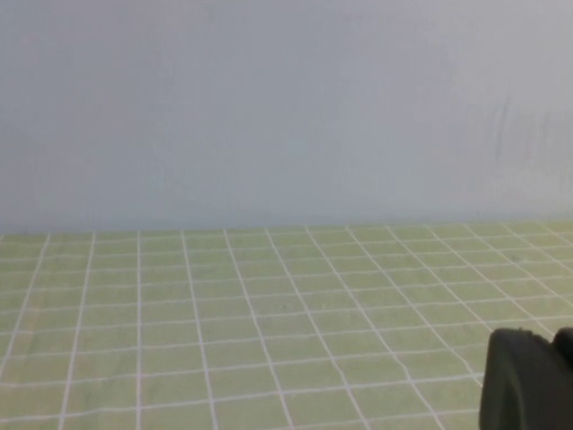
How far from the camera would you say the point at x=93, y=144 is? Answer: About 69.3 cm
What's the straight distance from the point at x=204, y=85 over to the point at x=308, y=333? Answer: About 29.2 cm
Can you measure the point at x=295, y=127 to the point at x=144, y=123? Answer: About 16.0 cm
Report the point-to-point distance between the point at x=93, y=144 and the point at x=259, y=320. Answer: About 27.4 cm
